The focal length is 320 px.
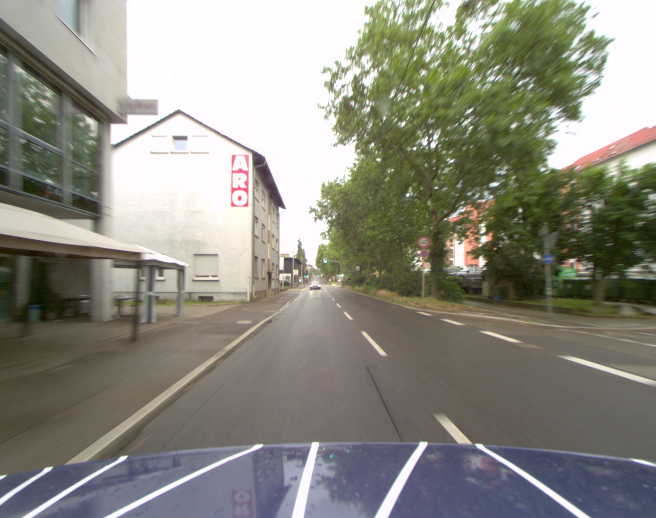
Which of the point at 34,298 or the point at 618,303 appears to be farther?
the point at 618,303

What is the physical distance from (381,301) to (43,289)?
1848 centimetres

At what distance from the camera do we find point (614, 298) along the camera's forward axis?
18.5 m

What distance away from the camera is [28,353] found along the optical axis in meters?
6.27

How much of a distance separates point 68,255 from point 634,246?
744 inches

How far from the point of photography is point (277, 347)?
793 cm

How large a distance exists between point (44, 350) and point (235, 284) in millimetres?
15058

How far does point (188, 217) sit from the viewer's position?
2184 centimetres

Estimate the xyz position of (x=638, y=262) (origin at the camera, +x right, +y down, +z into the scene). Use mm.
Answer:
(12620, 177, 13575)

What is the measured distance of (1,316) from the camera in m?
9.16

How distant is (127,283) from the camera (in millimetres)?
21397

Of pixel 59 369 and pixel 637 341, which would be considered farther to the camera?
pixel 637 341

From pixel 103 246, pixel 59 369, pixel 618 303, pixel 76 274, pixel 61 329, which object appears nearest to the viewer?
pixel 59 369

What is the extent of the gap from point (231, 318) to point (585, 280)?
69.9ft

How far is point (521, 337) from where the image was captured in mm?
8962

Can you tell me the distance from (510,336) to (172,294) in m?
20.2

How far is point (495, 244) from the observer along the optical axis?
23145 millimetres

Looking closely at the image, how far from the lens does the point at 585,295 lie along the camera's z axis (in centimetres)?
2035

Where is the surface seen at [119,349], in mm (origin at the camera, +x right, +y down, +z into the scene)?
(-4744, 2054, 6922)

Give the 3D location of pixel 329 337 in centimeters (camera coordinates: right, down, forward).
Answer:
(3, 231, 920)

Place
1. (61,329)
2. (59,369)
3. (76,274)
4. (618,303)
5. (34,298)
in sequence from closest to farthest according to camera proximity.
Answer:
(59,369), (61,329), (34,298), (76,274), (618,303)

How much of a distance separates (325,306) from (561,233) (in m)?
12.4
